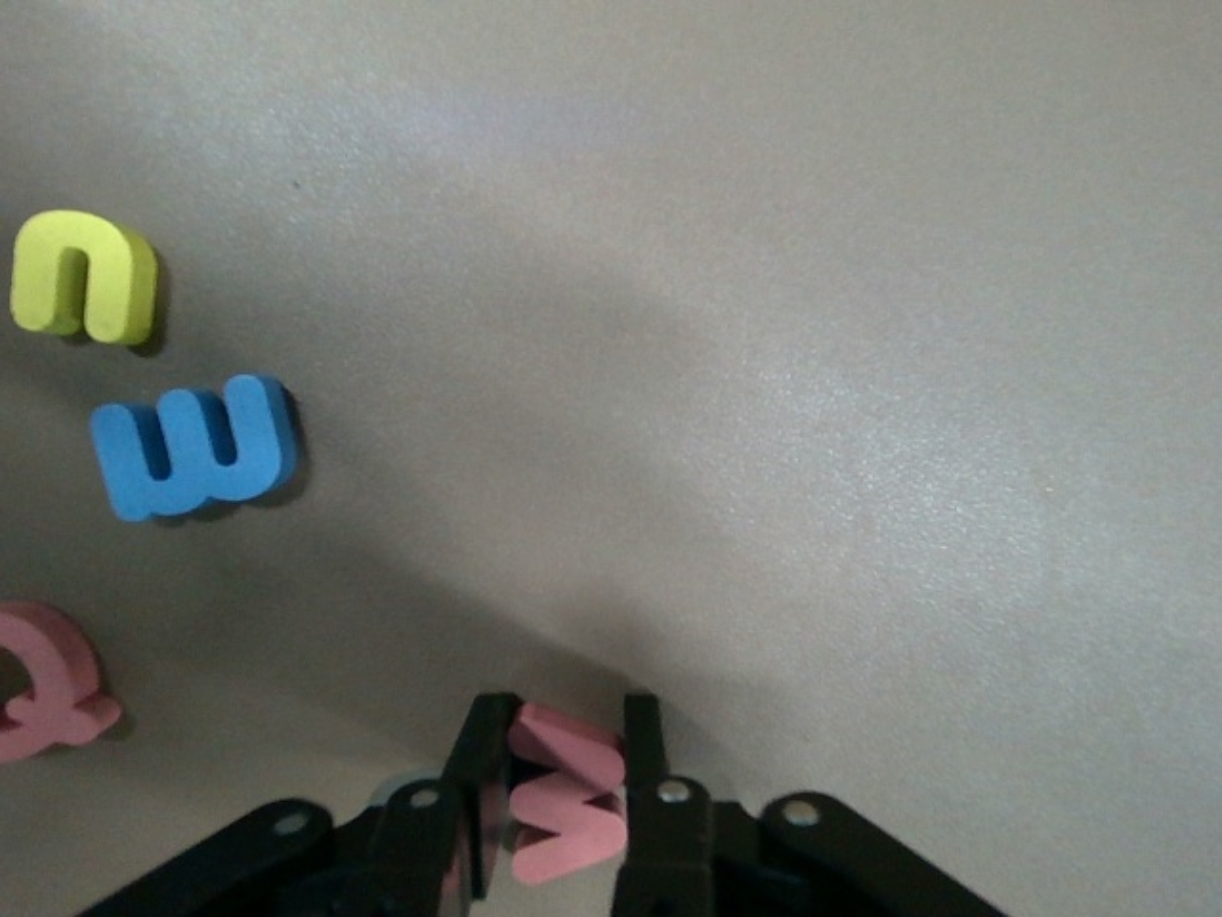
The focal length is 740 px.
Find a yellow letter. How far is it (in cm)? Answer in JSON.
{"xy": [86, 279], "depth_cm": 14.9}
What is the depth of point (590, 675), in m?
0.155
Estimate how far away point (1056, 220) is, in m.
0.147
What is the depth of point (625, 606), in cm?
15.4
